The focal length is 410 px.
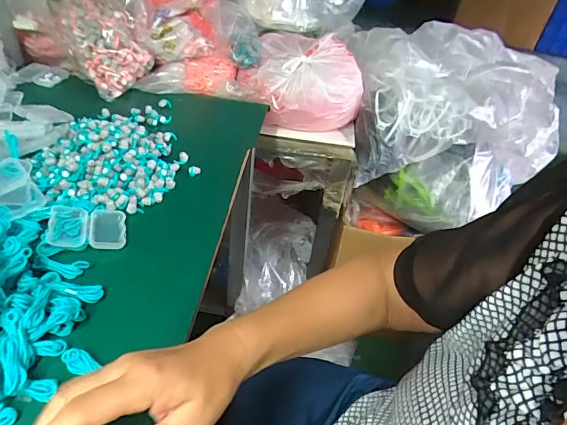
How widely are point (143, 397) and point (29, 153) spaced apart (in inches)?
16.86

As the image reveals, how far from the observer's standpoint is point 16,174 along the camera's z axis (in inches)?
18.44

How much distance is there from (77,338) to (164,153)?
0.292 metres

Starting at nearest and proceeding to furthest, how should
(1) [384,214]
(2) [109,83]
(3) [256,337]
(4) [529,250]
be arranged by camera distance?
(4) [529,250]
(3) [256,337]
(2) [109,83]
(1) [384,214]

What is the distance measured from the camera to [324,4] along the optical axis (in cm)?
101.5

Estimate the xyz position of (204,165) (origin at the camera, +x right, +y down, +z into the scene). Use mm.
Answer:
(-160, -95, 833)

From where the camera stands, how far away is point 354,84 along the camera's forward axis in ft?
2.652

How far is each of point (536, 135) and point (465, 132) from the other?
10.67 inches

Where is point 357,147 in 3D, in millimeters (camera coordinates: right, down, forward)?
(145, -127, 819)

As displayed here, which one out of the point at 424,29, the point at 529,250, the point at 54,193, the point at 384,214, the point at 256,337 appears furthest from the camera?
the point at 384,214

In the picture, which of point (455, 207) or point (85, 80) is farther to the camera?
point (455, 207)

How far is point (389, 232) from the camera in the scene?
3.288 ft

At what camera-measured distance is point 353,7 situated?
1033mm

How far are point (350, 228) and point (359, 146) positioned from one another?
21.1 cm

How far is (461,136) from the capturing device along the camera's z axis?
0.847m

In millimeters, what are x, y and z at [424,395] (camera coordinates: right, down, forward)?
(107, 139, 318)

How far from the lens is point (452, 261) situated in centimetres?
33.0

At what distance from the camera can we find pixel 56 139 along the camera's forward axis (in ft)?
1.773

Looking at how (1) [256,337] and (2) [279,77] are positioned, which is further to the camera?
(2) [279,77]

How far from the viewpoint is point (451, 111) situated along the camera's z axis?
82.4 centimetres

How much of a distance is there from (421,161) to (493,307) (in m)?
0.645

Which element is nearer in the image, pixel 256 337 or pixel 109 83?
pixel 256 337

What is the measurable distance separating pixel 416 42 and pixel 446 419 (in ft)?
2.597
